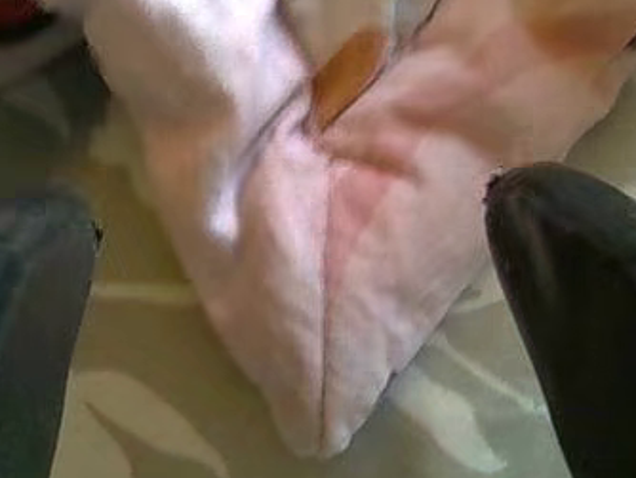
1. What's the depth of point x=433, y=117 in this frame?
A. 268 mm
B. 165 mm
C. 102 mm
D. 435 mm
B.
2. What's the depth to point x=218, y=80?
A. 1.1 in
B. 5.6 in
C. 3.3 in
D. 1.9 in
B.
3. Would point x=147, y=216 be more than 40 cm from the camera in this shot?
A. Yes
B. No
B.
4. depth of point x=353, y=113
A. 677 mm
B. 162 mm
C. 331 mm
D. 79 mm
B.
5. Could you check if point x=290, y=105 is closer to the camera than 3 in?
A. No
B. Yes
A.
